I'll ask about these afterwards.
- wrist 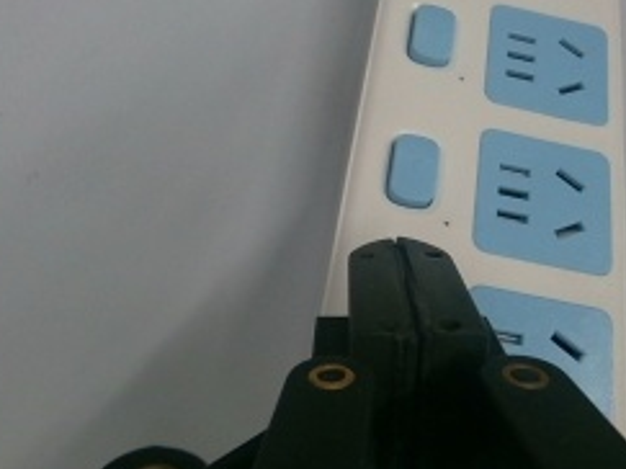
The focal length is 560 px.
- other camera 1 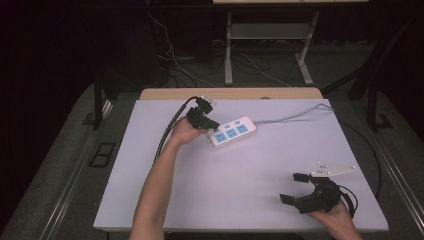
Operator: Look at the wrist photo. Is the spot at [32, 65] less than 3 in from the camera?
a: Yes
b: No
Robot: b
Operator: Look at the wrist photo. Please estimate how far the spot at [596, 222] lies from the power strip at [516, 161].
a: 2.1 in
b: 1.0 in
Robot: b
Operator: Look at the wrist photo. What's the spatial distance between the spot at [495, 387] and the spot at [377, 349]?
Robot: 0.7 in
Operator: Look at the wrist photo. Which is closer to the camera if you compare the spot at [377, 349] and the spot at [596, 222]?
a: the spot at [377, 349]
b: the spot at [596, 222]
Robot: a
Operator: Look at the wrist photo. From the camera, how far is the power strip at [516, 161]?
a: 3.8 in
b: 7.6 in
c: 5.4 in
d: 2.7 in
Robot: c
